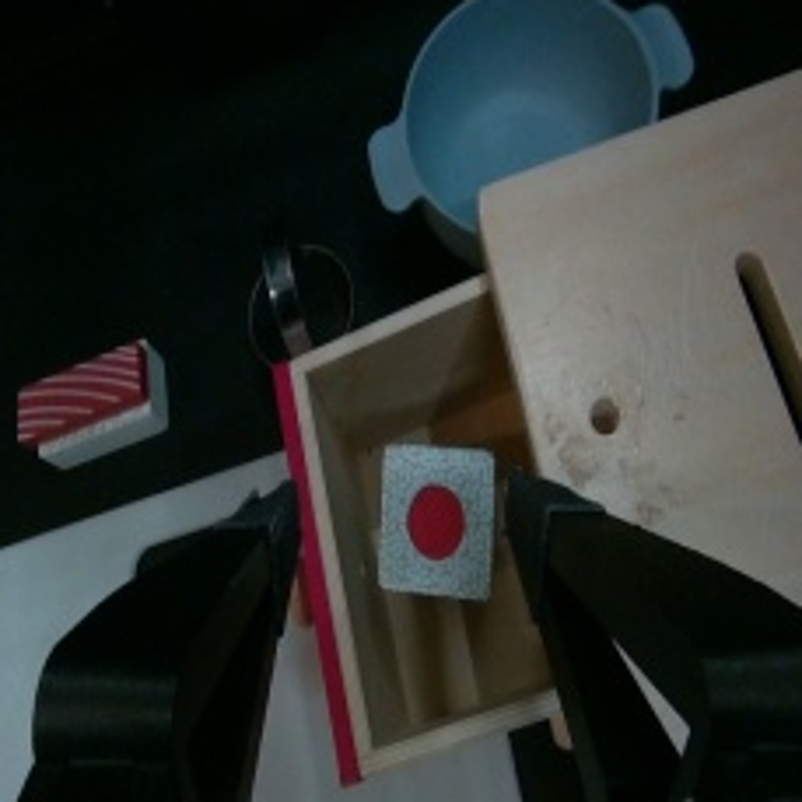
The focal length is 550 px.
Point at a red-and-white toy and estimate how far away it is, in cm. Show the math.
Position in the image: (89, 397)
Edges: (17, 439), (164, 380)
Size in the image = √((164 - 17)² + (439 - 380)²) = 158 px
Real size ≈ 8.8 cm
Depth = focal length × real size / size in the image = 550 × 8.8 / 158 = 30.6 cm
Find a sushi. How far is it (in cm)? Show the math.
Position in the image: (436, 516)
Edges: (383, 518), (492, 524)
Size in the image = √((492 - 383)² + (524 - 518)²) = 109 px
Real size ≈ 3.7 cm
Depth = focal length × real size / size in the image = 550 × 3.7 / 109 = 18.7 cm
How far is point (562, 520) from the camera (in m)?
0.110
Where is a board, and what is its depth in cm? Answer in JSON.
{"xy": [36, 604], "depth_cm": 31.5}
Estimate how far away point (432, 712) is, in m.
0.258
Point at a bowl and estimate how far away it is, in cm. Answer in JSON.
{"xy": [537, 89], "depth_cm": 32.8}
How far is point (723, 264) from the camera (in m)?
0.175
